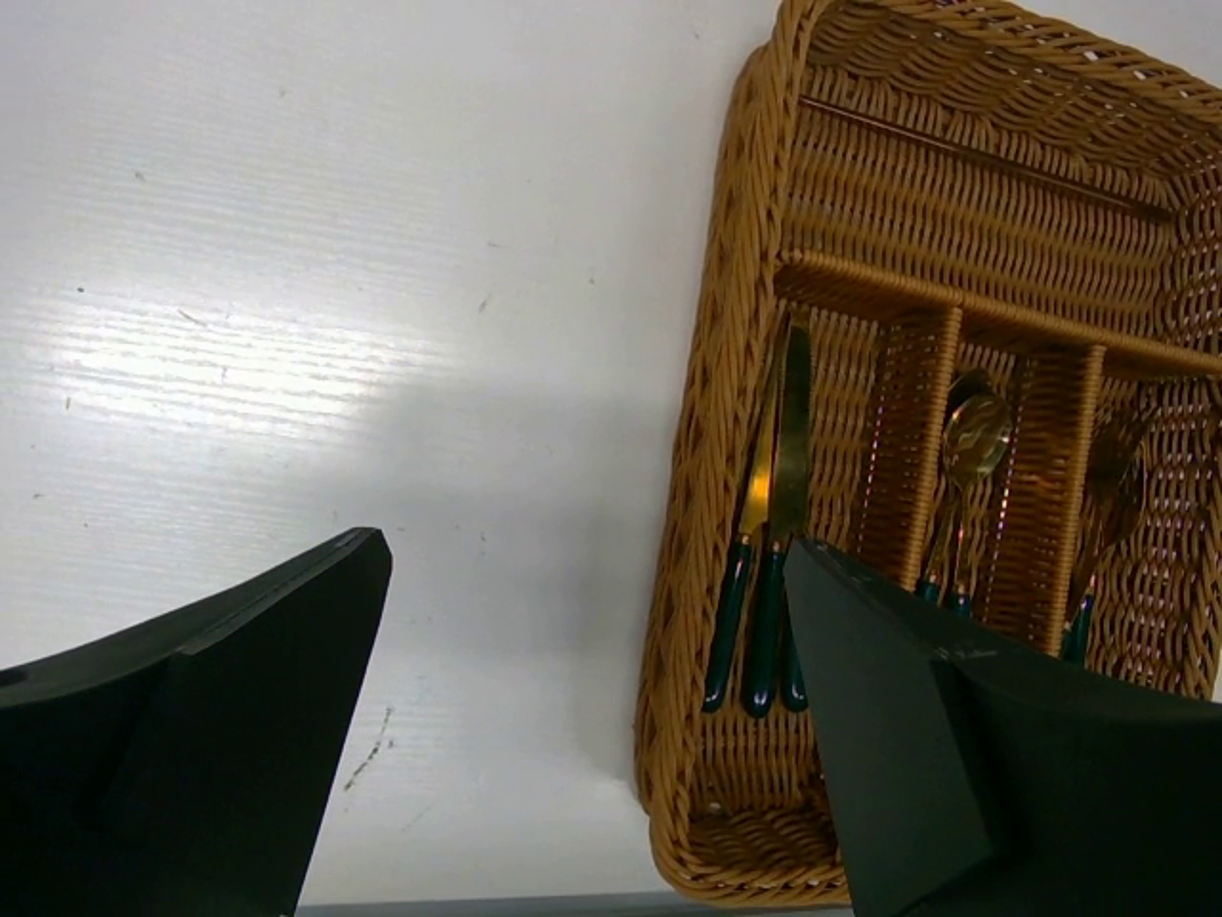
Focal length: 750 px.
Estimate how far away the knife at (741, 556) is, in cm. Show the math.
Actual size ~ 14.4 cm
Endpoints: (709, 710), (774, 408)
Apparent size = sqrt((774 - 709)**2 + (710 - 408)**2) = 309 px
Depth = focal length * actual size / apparent size = 750 * 14.4 / 309 = 35.0 cm
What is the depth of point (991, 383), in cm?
37.5
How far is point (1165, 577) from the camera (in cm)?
39.4
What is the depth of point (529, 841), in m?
0.347
